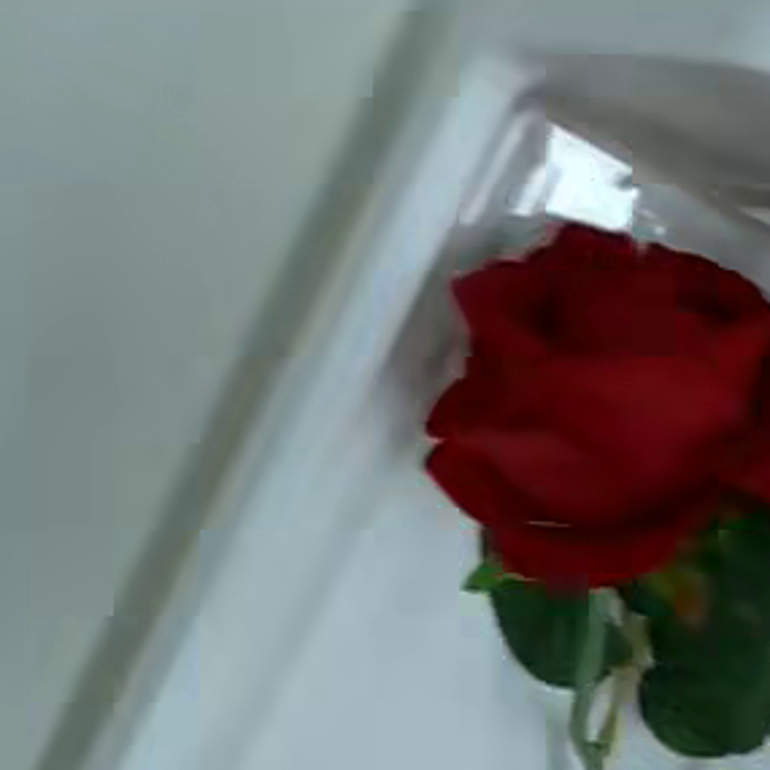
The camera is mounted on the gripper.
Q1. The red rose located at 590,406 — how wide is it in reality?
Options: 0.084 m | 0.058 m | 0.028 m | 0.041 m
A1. 0.058 m

